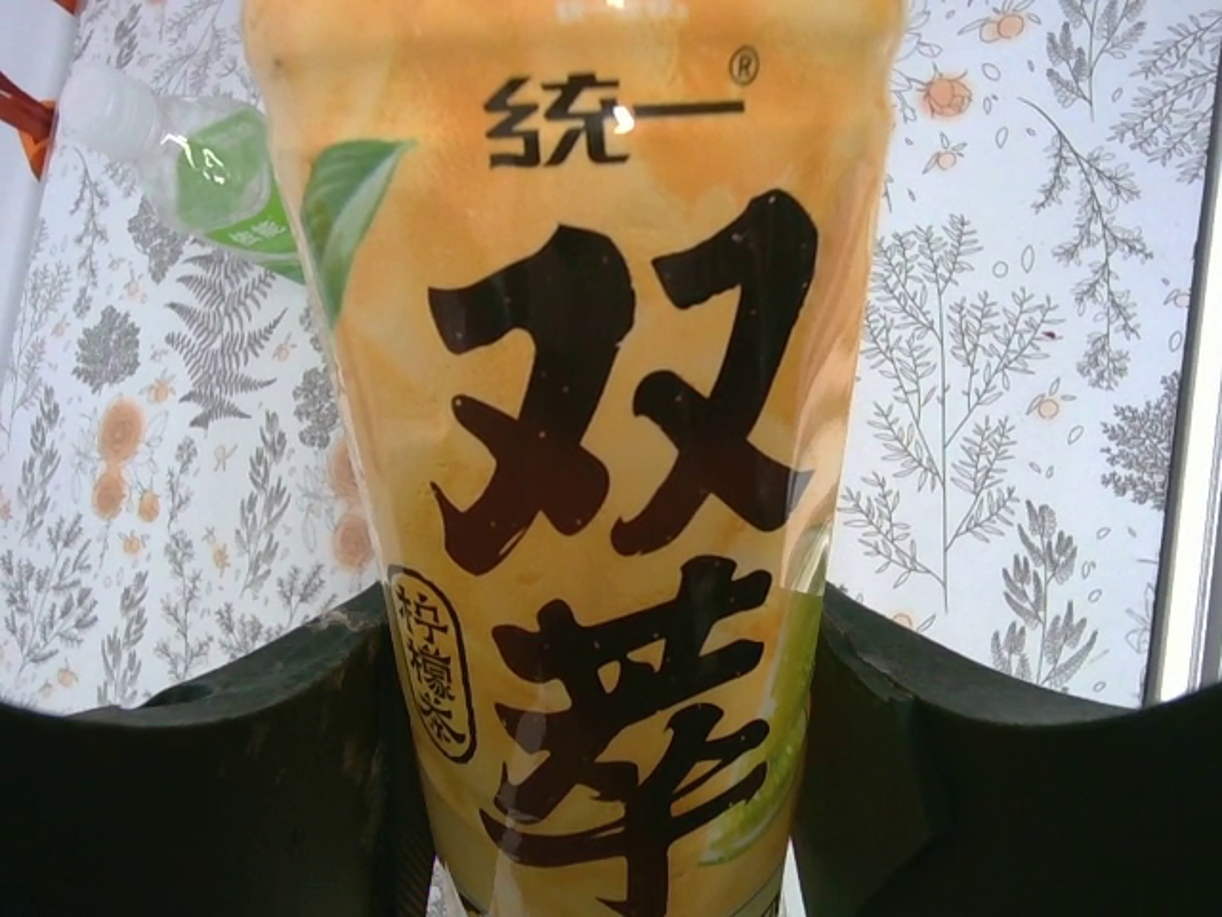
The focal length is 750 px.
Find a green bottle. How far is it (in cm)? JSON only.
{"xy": [197, 151], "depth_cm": 31.6}
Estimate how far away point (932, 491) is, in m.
0.316
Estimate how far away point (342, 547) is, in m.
0.417
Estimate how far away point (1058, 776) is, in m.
0.051
